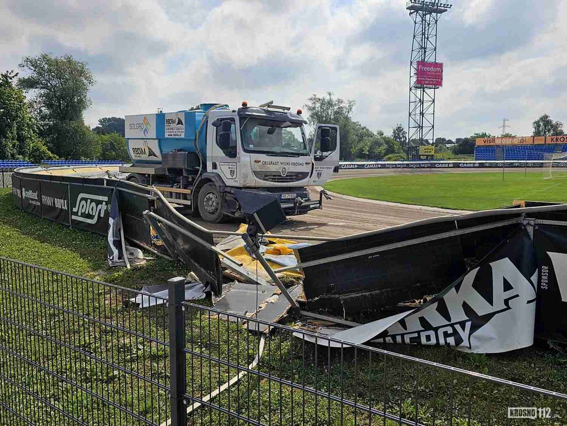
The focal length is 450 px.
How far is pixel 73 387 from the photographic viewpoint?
3668mm

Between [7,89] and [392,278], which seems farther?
[7,89]

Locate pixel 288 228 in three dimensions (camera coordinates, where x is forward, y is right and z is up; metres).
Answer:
(12.56, 0.13, -0.44)

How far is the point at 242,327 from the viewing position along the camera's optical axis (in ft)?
14.6

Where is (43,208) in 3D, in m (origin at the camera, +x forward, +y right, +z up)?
(12.70, -6.74, 0.14)

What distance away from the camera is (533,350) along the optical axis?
426 centimetres

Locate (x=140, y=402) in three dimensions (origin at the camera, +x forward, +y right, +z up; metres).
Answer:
(3.57, -1.13, -1.49)

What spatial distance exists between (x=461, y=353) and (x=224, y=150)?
943 cm

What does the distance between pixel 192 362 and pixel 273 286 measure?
3573 mm

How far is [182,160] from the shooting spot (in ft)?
45.8

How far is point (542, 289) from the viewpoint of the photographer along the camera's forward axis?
13.5 ft

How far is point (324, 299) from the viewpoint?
505 centimetres

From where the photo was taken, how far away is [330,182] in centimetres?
3494

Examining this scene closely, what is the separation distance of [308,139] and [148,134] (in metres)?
5.53

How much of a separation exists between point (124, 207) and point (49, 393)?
627 centimetres

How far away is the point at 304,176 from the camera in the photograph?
13.5m

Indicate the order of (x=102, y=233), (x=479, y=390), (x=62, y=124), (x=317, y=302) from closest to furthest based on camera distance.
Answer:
(x=479, y=390) < (x=317, y=302) < (x=102, y=233) < (x=62, y=124)

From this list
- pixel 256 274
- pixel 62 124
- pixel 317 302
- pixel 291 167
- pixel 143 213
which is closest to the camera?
pixel 317 302

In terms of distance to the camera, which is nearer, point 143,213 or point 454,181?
point 143,213

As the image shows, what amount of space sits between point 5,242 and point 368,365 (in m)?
8.96

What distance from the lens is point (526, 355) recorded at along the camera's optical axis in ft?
13.7

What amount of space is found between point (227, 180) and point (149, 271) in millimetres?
5446

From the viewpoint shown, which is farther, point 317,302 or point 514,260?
point 317,302
